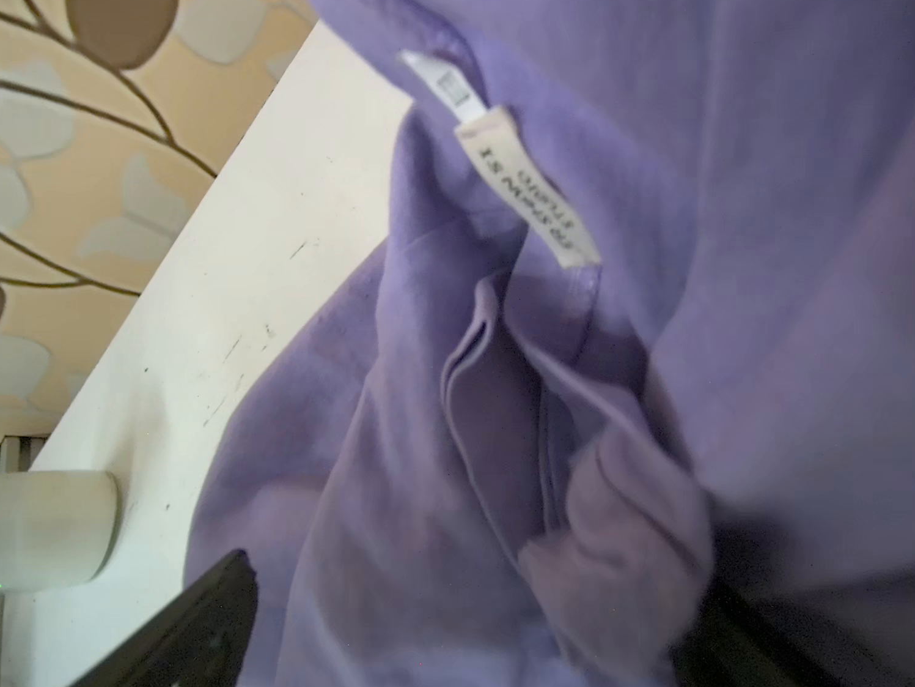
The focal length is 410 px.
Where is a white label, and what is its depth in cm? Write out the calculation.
Pixel: (489, 141)
Opposite edges: (477, 118), (577, 266)
Apparent size = √((577 − 477)² + (266 − 118)²) = 179 px
Actual size ≈ 3.7 cm
Depth = focal length × actual size ÷ apparent size = 410 × 3.7 ÷ 179 = 8.5 cm
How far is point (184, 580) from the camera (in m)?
0.144
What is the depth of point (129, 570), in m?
0.240
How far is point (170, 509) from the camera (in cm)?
23.5
